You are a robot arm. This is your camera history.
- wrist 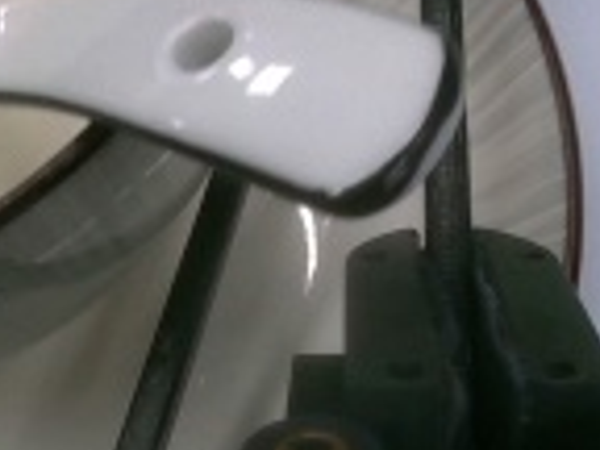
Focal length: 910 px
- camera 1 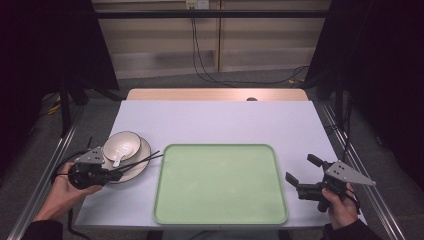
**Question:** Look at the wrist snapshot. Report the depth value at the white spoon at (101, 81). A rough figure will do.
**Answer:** That's 79 millimetres.

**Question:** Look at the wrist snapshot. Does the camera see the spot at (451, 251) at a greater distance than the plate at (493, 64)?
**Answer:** No.

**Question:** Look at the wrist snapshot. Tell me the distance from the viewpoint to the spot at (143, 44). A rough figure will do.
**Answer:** Roughly 79 millimetres.

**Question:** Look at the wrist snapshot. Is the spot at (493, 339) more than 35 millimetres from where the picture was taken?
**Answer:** Yes.

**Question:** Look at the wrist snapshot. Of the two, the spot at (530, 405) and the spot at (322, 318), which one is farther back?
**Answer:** The spot at (322, 318) sits farther back.

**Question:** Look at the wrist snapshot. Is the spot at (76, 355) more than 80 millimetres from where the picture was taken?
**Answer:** Yes.

